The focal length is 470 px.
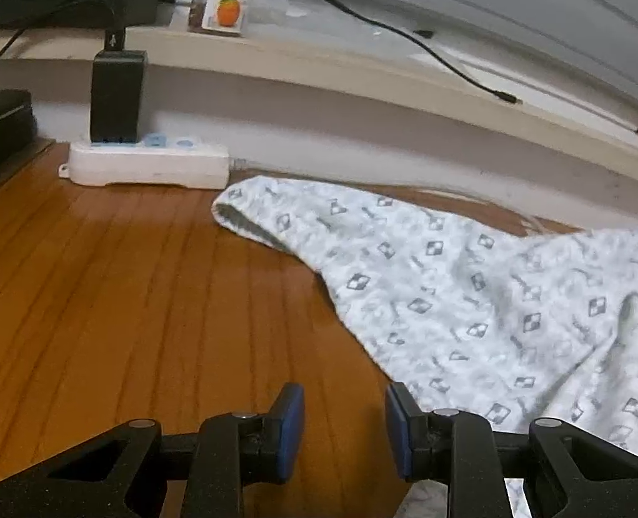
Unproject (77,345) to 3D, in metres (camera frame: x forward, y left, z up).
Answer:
(0.184, 0.107, -0.036)

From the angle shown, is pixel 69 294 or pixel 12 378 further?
pixel 69 294

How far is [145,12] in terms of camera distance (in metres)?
0.361

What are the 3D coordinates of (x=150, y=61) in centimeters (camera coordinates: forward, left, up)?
(33.1, 13.5, 15.7)

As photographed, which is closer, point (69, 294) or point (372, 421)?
point (372, 421)

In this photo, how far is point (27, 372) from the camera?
163 millimetres

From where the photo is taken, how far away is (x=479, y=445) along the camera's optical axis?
8.3cm

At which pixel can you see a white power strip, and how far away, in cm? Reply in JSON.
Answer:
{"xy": [149, 163], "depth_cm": 32.6}

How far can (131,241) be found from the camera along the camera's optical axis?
0.266 metres

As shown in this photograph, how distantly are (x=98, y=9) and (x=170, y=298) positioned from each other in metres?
0.239

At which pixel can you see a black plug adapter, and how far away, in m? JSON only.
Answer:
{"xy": [119, 94], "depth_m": 0.304}

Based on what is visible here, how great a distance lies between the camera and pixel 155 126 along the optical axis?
0.396 metres

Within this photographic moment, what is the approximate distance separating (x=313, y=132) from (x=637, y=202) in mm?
417

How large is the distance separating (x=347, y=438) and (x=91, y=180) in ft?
0.865

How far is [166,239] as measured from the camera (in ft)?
0.906

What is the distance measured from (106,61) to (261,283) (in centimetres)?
19.9

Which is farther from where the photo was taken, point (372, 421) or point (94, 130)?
point (94, 130)

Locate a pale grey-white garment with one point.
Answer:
(492,303)

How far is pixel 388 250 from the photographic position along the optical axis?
11.12 inches

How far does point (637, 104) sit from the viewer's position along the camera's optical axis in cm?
50.7
